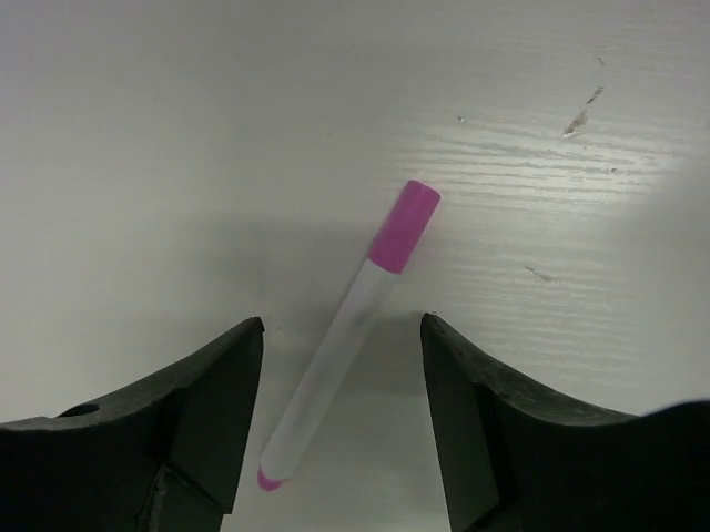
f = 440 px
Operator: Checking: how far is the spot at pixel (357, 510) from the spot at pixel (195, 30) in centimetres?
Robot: About 18.7 cm.
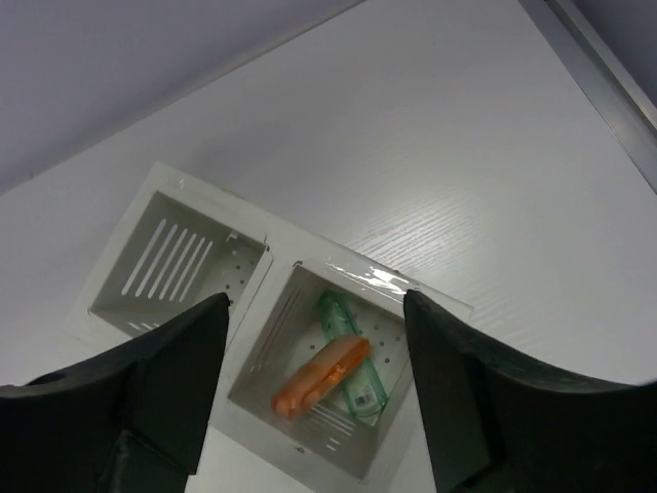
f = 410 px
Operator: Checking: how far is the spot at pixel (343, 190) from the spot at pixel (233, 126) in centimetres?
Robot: About 12.6 cm.
